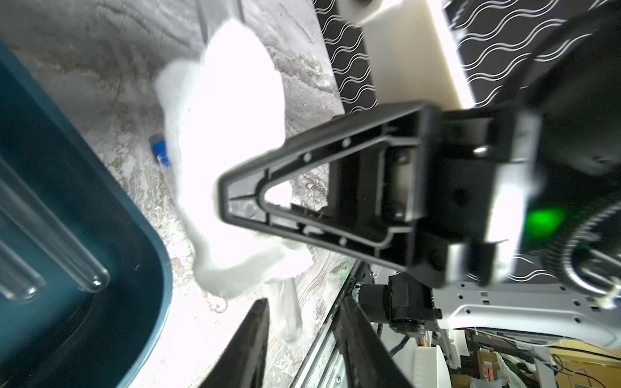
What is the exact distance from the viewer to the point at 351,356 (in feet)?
0.269

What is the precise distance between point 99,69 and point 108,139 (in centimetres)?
5.4

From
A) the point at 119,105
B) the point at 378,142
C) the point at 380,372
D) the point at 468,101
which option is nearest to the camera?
the point at 380,372

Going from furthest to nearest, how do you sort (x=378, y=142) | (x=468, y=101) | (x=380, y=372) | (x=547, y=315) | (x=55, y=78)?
(x=547, y=315) > (x=55, y=78) > (x=468, y=101) > (x=378, y=142) > (x=380, y=372)

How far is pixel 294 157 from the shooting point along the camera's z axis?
0.082 metres

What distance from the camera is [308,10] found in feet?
1.768

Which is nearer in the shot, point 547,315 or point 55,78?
point 55,78

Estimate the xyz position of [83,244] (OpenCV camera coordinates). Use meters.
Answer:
(-0.150, 0.031, 0.147)

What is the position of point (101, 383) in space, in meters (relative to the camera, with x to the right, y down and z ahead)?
(-0.104, 0.089, 0.114)

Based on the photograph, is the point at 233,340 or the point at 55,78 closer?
the point at 233,340

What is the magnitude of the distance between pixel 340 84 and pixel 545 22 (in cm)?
43.2

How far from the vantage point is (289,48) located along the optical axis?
0.425m

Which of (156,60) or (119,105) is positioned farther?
(156,60)

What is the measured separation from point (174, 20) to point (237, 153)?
9.89 inches

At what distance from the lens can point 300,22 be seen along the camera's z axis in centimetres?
48.6

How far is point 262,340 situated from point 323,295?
1.026ft

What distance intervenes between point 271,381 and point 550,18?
736 mm

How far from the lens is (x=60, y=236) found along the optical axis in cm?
14.1

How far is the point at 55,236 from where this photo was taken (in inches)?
5.50

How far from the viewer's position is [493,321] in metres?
0.326

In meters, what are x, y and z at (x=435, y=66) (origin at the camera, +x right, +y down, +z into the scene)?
(0.062, -0.059, 0.110)

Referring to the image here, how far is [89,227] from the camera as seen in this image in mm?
142

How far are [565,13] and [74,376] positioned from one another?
0.785m
